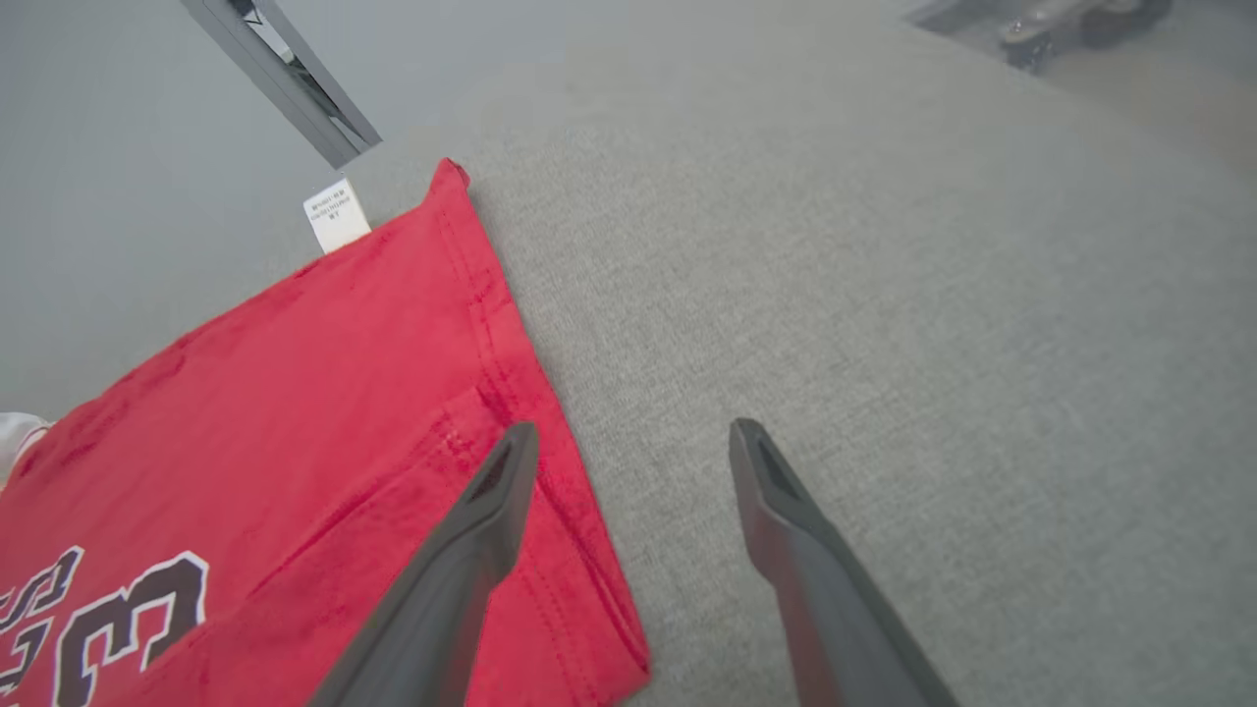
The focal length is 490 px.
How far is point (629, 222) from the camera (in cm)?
18.9
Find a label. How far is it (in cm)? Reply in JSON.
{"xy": [337, 215], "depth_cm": 23.2}
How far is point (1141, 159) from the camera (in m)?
0.142
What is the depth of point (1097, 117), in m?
0.155
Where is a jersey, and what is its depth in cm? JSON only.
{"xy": [294, 393], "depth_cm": 19.3}
